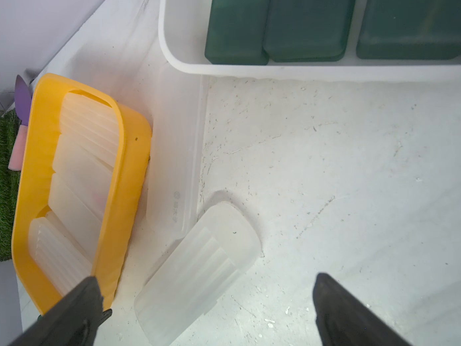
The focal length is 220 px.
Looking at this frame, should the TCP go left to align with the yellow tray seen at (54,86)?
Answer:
yes
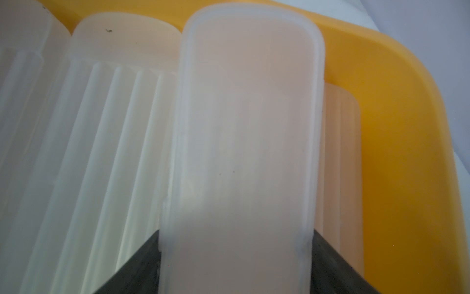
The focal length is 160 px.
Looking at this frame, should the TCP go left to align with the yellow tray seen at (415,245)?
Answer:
no
